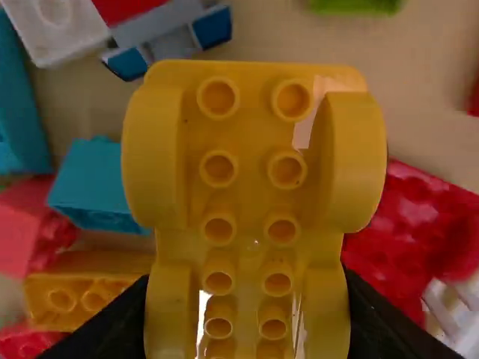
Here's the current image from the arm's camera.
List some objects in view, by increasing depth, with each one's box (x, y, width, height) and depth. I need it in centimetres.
white toy block: [110, 0, 95, 48]; 9.9 cm
white toy block: [1, 0, 109, 67]; 10.4 cm
teal toy block: [47, 137, 103, 98]; 11.2 cm
red toy block: [0, 176, 79, 102]; 11.4 cm
teal toy block: [0, 9, 53, 165]; 11.5 cm
red toy block: [342, 160, 137, 165]; 11.7 cm

